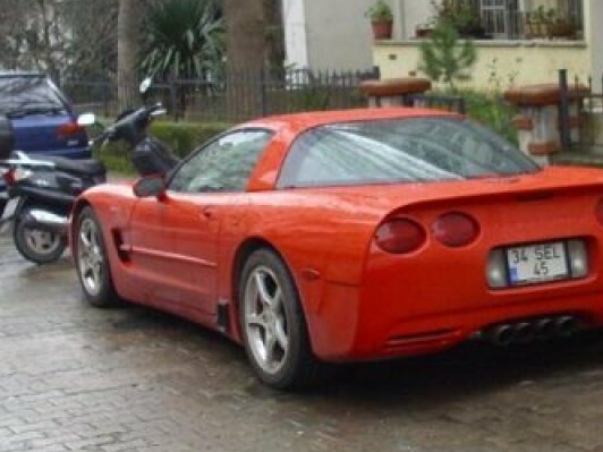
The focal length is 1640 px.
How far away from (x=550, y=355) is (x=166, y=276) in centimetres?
243

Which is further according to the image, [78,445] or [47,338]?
[47,338]

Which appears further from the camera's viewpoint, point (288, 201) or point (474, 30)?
point (474, 30)

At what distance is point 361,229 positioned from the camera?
7.55 metres

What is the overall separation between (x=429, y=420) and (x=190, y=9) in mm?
19884

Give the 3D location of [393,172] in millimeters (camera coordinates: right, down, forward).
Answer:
(474, -273, 8401)

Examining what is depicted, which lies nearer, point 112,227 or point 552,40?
point 112,227

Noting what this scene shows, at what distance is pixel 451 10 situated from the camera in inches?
1078

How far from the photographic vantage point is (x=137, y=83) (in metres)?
24.5

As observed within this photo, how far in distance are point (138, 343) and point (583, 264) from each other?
3292 millimetres

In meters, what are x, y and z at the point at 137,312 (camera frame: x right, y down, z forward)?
(-1.12, 0.59, 11.29)

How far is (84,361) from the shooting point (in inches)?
381

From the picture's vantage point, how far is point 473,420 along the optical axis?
7545 millimetres

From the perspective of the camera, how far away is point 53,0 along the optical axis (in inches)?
1282

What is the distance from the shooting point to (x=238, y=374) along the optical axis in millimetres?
8986

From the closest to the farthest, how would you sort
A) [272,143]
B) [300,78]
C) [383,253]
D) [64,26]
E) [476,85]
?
[383,253]
[272,143]
[300,78]
[476,85]
[64,26]

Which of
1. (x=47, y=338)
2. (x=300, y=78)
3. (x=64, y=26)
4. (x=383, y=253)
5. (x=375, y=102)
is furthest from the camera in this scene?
(x=64, y=26)

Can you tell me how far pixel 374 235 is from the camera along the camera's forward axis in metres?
7.49

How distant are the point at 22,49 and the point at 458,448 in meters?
26.5

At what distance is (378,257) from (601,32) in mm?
16646

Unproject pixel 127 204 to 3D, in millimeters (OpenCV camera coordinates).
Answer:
(-1091, -133, 10410)

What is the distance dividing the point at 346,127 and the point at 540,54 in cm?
1608

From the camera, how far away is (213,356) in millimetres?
9571
